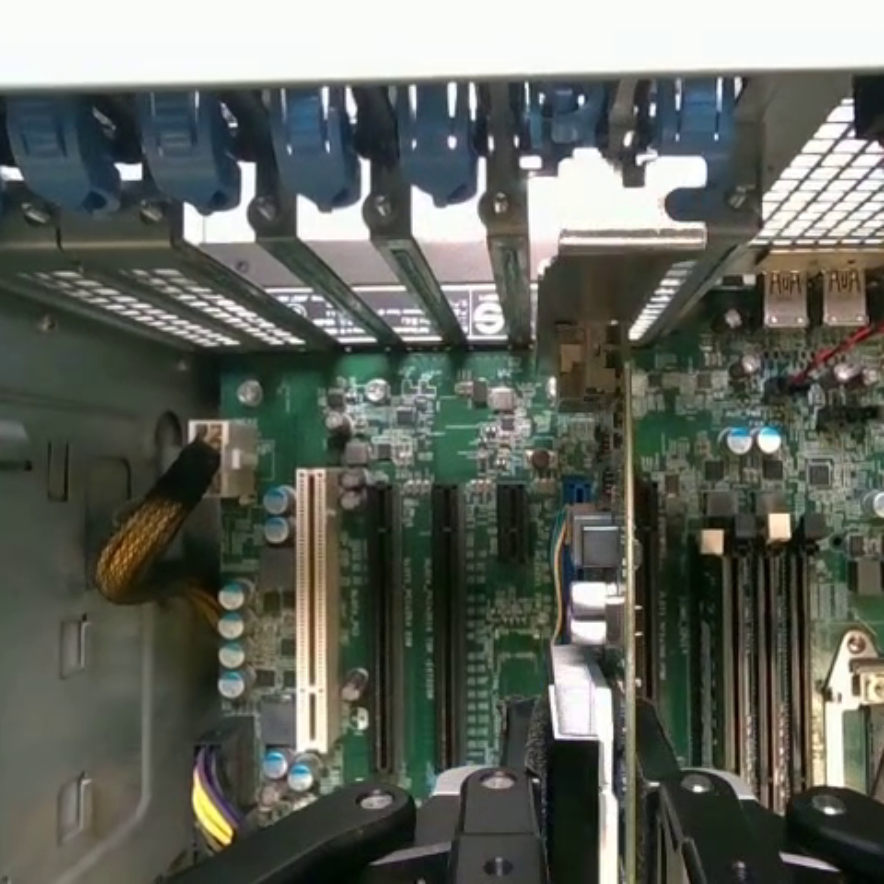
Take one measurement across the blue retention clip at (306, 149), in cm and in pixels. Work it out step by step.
Actual size ≈ 1.2 cm
Edges: (277, 156), (352, 139)
Apparent size = √((352 − 277)² + (156 − 139)²) = 77 px
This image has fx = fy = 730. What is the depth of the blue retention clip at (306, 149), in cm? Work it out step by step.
Depth = focal length × actual size / apparent size = 730 × 1.2 / 77 = 11.4 cm
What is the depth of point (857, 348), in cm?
23.1
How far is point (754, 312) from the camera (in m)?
0.23
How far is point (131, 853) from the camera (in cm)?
19.6
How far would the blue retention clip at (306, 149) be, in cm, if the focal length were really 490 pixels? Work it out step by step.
Depth = focal length × actual size / apparent size = 490 × 1.2 / 77 = 7.6 cm
